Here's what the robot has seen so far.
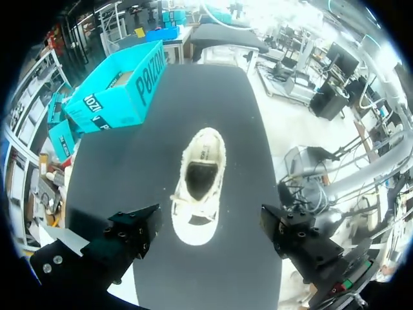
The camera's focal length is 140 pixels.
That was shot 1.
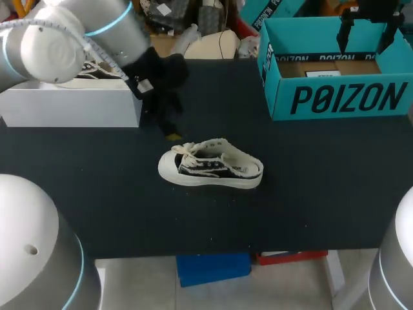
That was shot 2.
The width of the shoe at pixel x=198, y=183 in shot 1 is 76 millimetres.
